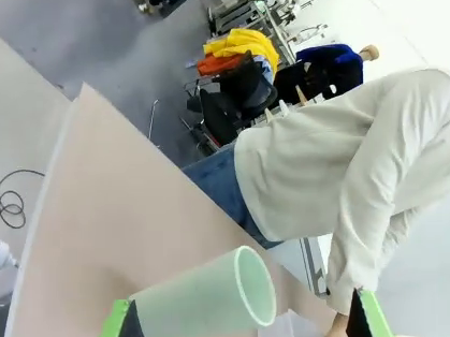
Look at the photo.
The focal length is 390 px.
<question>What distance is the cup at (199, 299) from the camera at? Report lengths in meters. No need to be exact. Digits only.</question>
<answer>0.4</answer>
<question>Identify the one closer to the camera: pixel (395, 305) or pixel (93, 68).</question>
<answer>pixel (93, 68)</answer>
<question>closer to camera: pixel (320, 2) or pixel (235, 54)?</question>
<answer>pixel (235, 54)</answer>
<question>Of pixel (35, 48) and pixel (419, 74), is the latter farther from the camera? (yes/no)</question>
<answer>no</answer>
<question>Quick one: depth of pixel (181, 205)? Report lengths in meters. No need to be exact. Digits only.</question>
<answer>0.7</answer>
